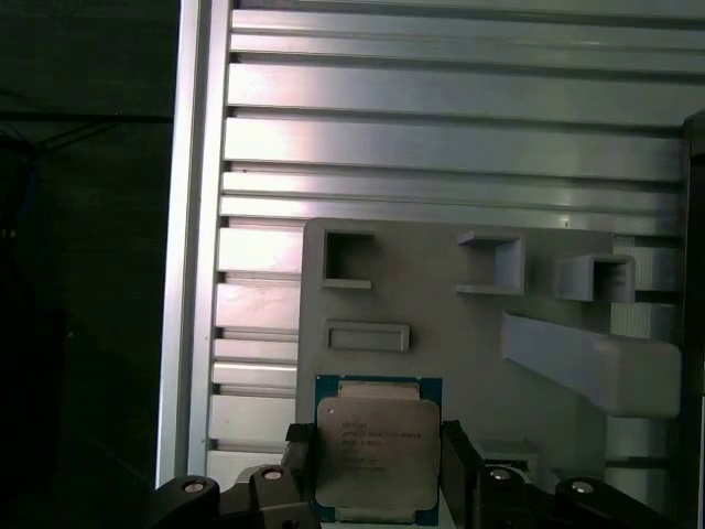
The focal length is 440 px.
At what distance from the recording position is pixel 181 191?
31.3 cm

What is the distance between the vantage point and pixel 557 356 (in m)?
0.226

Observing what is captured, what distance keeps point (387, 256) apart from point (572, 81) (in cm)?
18.6

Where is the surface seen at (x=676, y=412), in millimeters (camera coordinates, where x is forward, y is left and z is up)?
(165, -125, -55)

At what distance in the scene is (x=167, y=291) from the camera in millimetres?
312

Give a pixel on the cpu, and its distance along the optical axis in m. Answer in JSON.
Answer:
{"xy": [377, 468], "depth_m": 0.149}

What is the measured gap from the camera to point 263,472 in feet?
0.365

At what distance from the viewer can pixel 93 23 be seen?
3.896 feet

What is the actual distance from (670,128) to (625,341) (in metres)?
0.230

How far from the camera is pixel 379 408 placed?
0.495ft

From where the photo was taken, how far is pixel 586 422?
30.4 centimetres

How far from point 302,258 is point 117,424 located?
1.108m

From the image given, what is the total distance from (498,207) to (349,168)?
0.111m

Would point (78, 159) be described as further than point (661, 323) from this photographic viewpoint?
Yes

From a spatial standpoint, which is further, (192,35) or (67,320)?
(67,320)

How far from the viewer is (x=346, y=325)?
293 millimetres

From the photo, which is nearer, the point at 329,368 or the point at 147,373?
the point at 329,368

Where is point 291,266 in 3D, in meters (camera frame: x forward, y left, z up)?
(0.313, 0.042, 0.002)
